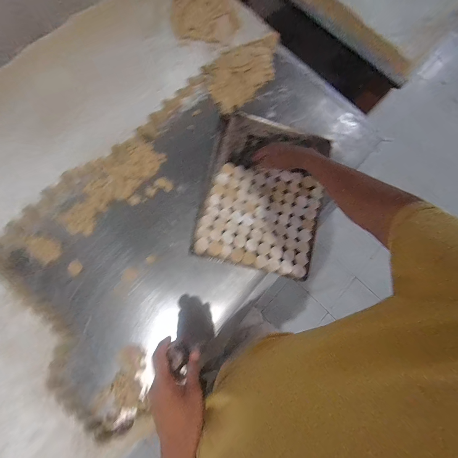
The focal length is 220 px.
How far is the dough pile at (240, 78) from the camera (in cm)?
70.6
